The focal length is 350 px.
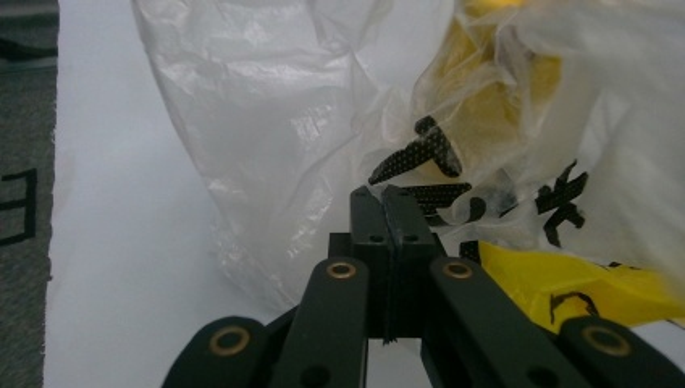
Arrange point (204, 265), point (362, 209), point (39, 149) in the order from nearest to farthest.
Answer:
point (362, 209) < point (204, 265) < point (39, 149)

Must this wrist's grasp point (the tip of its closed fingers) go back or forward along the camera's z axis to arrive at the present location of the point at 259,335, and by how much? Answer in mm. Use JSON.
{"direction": "back", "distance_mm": 57}

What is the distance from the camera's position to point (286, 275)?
0.143m

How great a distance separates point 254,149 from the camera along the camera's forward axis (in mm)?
176

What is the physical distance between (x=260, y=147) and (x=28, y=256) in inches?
33.46

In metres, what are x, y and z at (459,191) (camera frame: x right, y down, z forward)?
(0.043, -0.001, 0.130)

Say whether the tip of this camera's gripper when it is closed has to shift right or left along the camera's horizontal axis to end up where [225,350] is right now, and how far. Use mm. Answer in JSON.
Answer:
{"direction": "left", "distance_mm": 27}

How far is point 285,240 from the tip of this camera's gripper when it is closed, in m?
0.054

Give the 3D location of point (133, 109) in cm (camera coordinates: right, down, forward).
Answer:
(-12.1, -4.9, 20.1)

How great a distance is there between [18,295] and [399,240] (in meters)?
0.916

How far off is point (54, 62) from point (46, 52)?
0.050 meters

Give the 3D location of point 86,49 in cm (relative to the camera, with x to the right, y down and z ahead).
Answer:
(-16.5, -9.3, 22.4)

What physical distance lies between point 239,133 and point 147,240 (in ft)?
0.216

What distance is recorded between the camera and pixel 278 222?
16.0 centimetres

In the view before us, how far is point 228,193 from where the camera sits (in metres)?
0.169

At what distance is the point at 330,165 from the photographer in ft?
0.551

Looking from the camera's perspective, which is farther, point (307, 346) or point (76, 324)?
point (76, 324)

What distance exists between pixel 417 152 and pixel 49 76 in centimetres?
129.6

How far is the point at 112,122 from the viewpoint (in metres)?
0.195

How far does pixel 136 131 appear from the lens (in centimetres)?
19.3

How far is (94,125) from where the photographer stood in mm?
192

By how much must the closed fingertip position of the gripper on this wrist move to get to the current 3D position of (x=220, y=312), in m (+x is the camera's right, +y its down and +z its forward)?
(-0.061, 0.042, 0.032)

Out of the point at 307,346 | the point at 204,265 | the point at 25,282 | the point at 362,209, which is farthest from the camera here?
the point at 25,282

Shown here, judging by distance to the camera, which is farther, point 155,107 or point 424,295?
point 155,107

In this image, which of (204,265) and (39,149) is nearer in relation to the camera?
(204,265)

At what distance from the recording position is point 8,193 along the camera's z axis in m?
0.806

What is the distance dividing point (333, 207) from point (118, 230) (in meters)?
0.100
